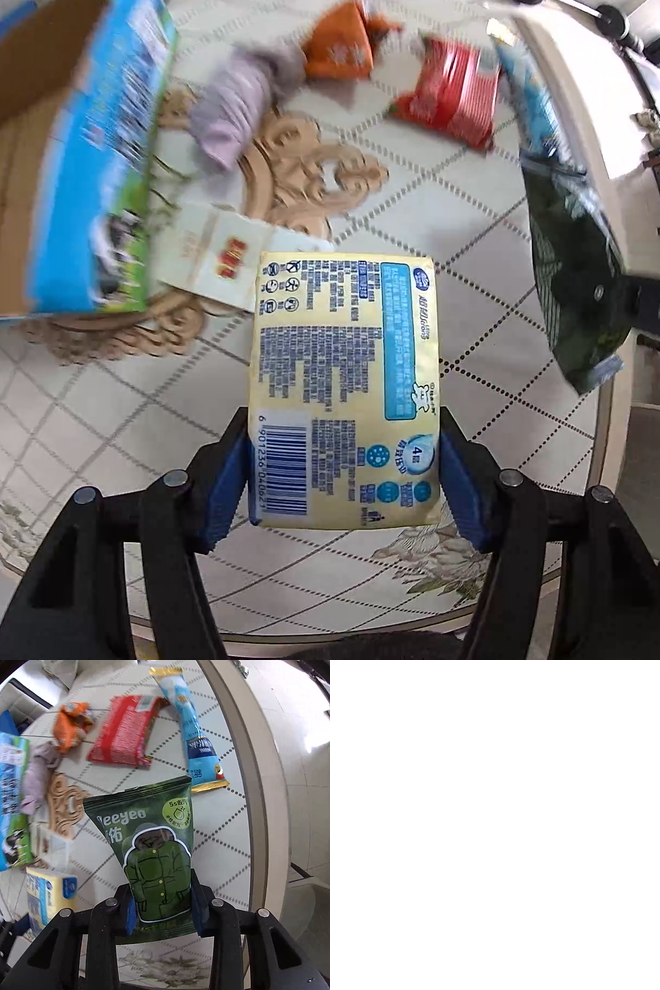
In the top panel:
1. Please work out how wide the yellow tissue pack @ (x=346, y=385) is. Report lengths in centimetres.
Around 6.0 centimetres
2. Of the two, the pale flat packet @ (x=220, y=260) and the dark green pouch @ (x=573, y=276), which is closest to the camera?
The dark green pouch
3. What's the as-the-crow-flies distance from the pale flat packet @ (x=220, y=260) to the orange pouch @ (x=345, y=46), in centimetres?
Around 17.6 centimetres
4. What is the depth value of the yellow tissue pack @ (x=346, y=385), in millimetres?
Around 99 millimetres
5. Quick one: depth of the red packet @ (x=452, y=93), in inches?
Around 7.4 inches
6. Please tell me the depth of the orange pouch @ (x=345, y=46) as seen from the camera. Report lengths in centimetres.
Around 17.1 centimetres
